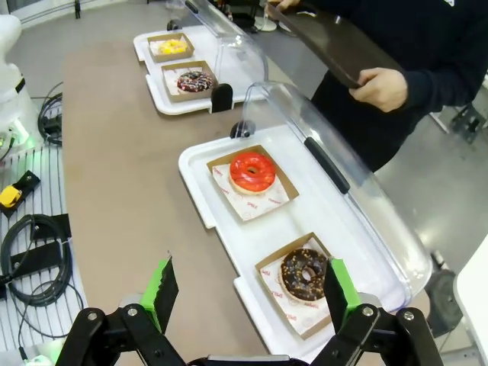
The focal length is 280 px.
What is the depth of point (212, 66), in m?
0.761
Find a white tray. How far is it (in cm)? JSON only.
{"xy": [321, 210], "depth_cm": 54.0}
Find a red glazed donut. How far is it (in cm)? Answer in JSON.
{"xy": [253, 174], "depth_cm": 52.2}
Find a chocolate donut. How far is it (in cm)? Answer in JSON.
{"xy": [300, 261], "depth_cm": 43.9}
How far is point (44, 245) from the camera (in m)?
0.526
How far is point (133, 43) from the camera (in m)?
0.817
